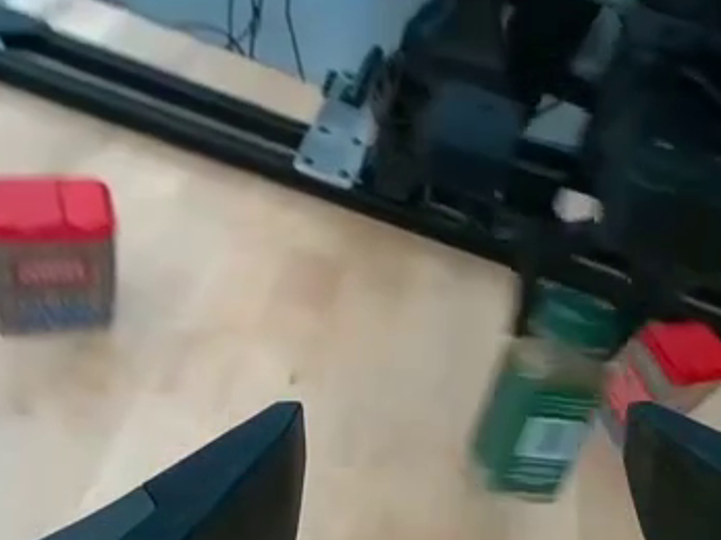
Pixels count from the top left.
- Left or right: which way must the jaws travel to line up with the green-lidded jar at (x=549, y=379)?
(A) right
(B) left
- A
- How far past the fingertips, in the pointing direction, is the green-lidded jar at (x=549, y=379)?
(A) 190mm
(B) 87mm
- A
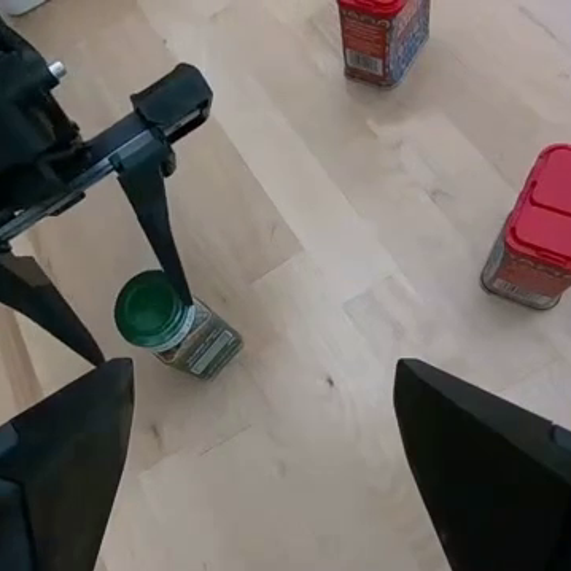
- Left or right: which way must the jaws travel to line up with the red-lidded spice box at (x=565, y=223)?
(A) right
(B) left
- A
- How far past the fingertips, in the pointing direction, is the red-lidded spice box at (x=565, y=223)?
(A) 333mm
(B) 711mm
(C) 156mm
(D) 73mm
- C
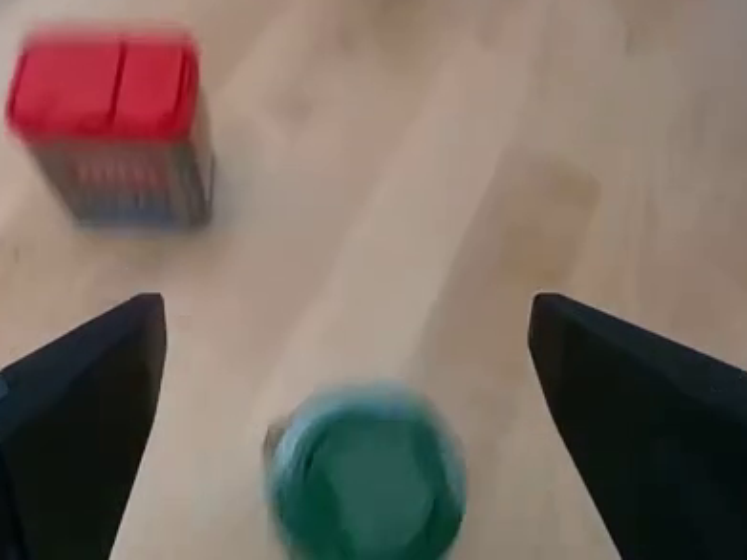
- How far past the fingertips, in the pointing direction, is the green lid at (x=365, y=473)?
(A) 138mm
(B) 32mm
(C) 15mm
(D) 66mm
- C
